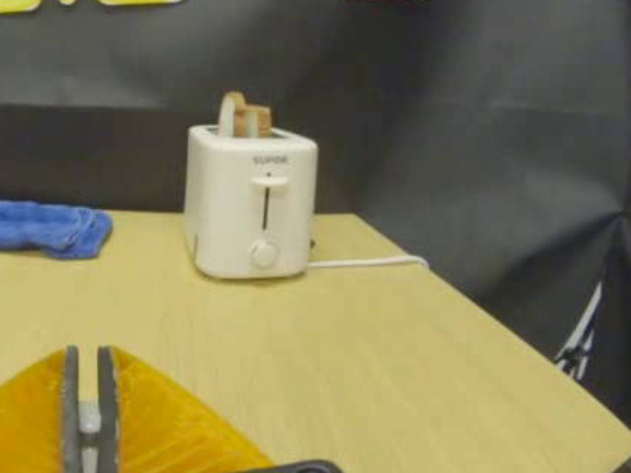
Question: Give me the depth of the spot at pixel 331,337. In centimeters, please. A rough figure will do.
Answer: 41 cm

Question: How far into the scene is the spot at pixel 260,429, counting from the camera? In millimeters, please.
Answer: 279 mm

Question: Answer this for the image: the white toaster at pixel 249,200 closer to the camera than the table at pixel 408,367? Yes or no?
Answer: no

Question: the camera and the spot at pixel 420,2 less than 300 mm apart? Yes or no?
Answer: no

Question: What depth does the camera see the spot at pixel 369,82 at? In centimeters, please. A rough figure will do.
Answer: 66 cm

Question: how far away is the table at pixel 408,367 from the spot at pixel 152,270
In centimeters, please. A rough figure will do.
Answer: 30 cm

